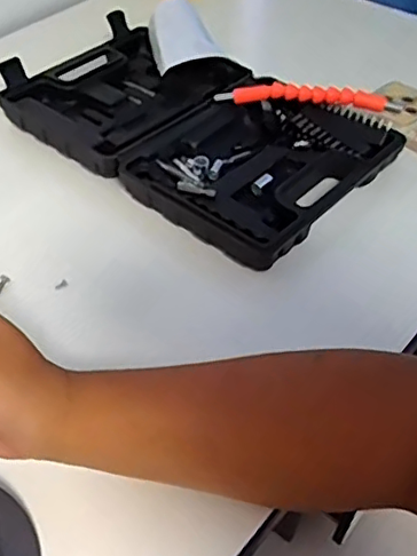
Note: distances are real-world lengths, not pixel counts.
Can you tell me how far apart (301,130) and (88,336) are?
29.3 centimetres

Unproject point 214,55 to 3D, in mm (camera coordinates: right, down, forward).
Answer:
(6, -239, 692)

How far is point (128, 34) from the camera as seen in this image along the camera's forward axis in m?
0.734

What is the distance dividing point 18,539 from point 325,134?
1.423 ft

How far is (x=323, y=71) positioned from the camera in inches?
42.15

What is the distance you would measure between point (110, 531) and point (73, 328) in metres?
0.166

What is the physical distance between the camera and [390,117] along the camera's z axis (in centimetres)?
61.3

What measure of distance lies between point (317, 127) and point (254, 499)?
0.369m

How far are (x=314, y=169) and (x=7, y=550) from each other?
40.0cm

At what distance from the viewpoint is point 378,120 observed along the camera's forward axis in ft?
2.018

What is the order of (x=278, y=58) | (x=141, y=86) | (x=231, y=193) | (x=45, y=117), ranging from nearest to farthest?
(x=231, y=193), (x=45, y=117), (x=141, y=86), (x=278, y=58)

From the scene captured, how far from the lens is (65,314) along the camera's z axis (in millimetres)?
483

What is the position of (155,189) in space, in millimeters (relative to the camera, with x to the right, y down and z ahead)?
(-44, -73, 530)

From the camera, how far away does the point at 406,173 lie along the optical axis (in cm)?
66.8

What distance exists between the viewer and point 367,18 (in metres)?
0.905

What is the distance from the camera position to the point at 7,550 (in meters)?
0.342

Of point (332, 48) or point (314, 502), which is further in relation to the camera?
point (332, 48)

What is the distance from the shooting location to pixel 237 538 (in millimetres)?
357

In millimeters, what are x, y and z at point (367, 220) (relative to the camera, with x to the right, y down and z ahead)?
(170, -62, 705)

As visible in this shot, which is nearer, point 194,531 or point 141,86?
point 194,531

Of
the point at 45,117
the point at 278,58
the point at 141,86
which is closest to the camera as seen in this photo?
the point at 45,117

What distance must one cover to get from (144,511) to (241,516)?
0.177 ft

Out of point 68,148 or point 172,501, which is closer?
point 172,501
